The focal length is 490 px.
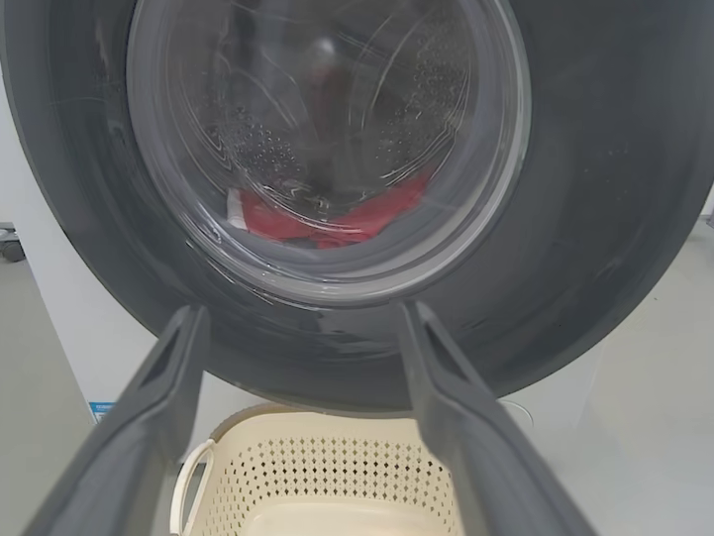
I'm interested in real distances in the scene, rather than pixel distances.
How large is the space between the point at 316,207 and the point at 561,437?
39.5cm

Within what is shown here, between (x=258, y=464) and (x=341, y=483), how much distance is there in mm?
101

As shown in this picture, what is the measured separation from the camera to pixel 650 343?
2.796 feet

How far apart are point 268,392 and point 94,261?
0.651 ft

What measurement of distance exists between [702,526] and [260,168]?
627 millimetres

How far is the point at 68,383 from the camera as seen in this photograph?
0.759m

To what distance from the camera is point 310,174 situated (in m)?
0.475

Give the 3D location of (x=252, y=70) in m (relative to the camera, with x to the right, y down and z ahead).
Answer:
(-0.094, -0.178, 0.423)

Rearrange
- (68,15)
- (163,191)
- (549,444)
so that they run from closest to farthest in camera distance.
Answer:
(68,15) < (163,191) < (549,444)

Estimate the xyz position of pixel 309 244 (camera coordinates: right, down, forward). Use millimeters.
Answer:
(-48, -23, 474)

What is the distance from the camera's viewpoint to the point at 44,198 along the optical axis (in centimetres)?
42.3

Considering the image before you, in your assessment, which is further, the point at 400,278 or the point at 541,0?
the point at 400,278

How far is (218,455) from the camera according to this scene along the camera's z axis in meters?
0.488

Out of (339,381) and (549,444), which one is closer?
(339,381)

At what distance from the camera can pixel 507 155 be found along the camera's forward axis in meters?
0.403

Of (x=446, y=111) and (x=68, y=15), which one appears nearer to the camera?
(x=68, y=15)

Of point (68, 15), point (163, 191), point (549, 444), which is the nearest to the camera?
point (68, 15)

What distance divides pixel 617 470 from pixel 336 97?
22.29 inches

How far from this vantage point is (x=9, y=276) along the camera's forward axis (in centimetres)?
104.6

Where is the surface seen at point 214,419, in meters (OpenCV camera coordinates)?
(-0.168, 0.179, 0.553)

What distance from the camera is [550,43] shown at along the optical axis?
1.162ft

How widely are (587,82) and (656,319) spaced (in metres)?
0.699

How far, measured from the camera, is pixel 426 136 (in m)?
0.444
